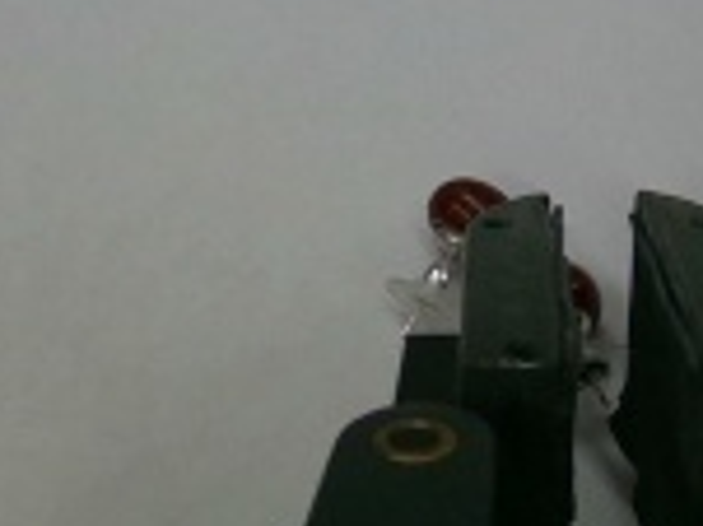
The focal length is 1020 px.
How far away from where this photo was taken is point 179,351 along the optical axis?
0.131 metres

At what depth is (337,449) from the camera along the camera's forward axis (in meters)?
0.071

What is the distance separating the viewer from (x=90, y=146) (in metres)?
0.151

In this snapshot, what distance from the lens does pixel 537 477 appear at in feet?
0.249

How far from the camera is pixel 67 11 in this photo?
167 millimetres

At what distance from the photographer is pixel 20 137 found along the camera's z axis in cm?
15.6

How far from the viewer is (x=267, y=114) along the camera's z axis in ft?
0.480

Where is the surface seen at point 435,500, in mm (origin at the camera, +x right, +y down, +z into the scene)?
(5, 15, 64)

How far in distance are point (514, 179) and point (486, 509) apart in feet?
0.243

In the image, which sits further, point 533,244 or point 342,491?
point 533,244

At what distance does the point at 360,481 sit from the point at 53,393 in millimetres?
76

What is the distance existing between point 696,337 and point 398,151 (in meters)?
0.069

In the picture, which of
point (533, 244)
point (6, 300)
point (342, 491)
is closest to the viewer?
point (342, 491)

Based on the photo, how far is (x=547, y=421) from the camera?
75 mm

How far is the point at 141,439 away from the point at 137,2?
2.87 inches

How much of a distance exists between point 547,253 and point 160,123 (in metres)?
0.079

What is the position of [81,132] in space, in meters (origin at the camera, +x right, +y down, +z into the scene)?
(-0.038, -0.019, 0.153)

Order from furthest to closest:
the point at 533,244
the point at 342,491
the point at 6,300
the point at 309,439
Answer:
the point at 6,300 > the point at 309,439 > the point at 533,244 > the point at 342,491

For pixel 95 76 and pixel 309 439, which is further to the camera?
pixel 95 76

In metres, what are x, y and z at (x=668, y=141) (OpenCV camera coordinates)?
(0.042, -0.016, 0.128)

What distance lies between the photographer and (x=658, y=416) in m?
0.082

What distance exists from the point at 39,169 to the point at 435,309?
0.065m
